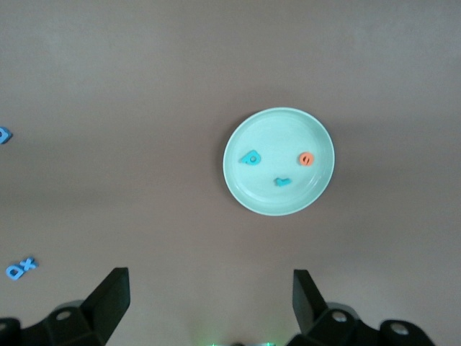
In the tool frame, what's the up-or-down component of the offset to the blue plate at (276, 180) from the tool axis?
5 mm up
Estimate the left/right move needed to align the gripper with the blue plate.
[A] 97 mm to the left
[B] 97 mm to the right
B
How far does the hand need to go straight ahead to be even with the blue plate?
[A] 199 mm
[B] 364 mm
B
